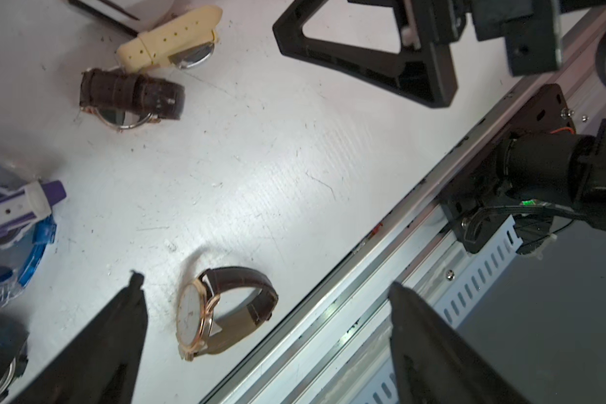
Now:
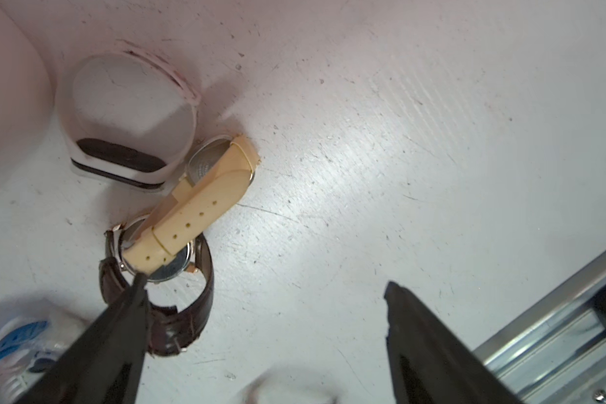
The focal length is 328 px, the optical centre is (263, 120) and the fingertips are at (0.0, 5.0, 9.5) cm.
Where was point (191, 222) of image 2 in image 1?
[178, 32]
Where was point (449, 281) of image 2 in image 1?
[347, 168]
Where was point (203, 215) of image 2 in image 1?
[188, 30]
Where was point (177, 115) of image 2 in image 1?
out of view
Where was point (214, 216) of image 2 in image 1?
[195, 34]
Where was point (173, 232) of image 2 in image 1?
[163, 36]
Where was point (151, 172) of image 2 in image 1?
[138, 20]
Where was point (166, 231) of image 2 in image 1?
[158, 35]
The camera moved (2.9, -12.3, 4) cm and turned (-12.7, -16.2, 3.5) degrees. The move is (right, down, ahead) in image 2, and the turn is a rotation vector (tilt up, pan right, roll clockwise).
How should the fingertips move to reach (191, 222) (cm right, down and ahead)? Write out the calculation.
In image 1: (178, 32)
Lens distortion: small
With the camera's turn undone = (178, 32) rotated by (12.7, 16.2, -3.5) degrees = (262, -45)
Parallax in y = -45 − 222 = -267 px
Pixels from centre = -45 − 120 = -165 px
Depth = (focal length × move down − pixels from centre × move ahead) / parallax = (328 × (-12.3) − (-165) × 4) / (-267) = (-4034.4 − (-660)) / (-267) = -3374.4 / (-267) = 12.6 cm
Right of the camera ≈ -2.7 cm
Down from the camera ≈ 3.6 cm
From the fingertips = (right, down, depth) − fingertips = (-2.7, 3.6, 12.6) − (0.0, 5.0, 9.5) = (-2.7, -1.4, 3.1) cm
Would closing now pinch that exact spot? no
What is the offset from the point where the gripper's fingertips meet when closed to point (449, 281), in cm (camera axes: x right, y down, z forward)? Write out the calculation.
In image 1: (347, 168)
Lens distortion: small
With the camera's turn undone = (347, 168) rotated by (12.7, 16.2, -3.5) degrees = (457, 87)
Parallax in y = 87 − 281 = -194 px
Pixels from centre = 87 − 120 = -33 px
Depth = (focal length × move down − pixels from centre × move ahead) / parallax = (328 × (-12.3) − (-33) × 4) / (-194) = (-4034.4 − (-132)) / (-194) = -3902.4 / (-194) = 20.1 cm
Right of the camera ≈ 11.4 cm
Down from the camera ≈ 9.3 cm
From the fingertips = (right, down, depth) − fingertips = (11.4, 9.3, 20.1) − (0.0, 5.0, 9.5) = (11.4, 4.3, 10.6) cm
Would closing now pinch that exact spot? no
